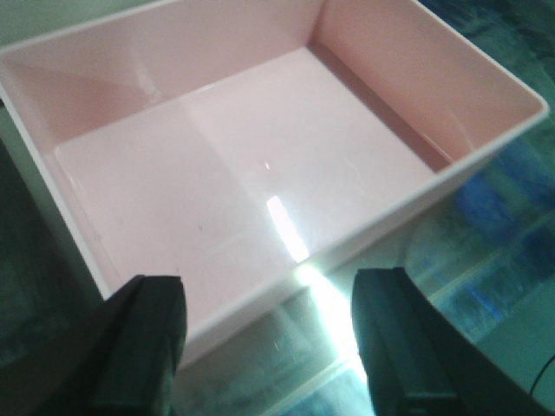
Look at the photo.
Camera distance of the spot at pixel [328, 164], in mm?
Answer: 366 millimetres
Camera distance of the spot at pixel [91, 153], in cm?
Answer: 35.7 centimetres
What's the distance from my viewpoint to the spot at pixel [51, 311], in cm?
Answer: 29.0 centimetres
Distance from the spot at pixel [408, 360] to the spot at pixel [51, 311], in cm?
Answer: 27.8 centimetres
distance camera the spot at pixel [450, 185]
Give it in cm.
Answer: 30.9 centimetres
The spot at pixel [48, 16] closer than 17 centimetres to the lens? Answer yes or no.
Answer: no
